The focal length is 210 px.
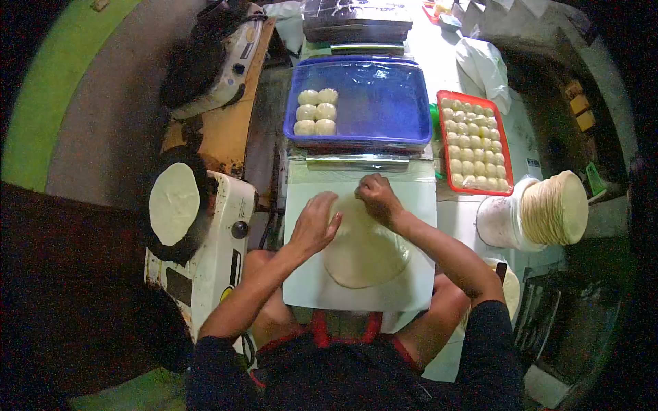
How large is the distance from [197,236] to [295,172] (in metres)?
0.325

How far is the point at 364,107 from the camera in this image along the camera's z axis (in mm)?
477

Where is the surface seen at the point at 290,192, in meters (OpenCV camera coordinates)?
(-0.086, -0.036, 0.547)

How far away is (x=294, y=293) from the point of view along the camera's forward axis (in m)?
0.498

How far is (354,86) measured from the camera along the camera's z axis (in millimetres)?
482

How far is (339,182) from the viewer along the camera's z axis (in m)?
0.539

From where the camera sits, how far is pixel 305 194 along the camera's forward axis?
0.541 metres

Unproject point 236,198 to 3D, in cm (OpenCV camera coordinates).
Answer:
(-22.9, -1.9, 52.7)

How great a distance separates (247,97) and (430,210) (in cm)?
69.2

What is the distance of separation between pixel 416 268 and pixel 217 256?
0.509 meters

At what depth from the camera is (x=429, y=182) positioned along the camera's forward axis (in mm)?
495

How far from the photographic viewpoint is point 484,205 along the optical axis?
2.698ft

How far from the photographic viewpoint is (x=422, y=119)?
442 millimetres

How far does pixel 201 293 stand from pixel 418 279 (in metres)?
0.572

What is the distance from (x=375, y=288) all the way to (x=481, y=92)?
1.323 m

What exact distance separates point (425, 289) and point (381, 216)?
0.228 m

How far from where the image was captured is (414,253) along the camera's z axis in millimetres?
487

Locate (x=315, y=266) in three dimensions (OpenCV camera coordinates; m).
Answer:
(-0.020, 0.153, 0.521)
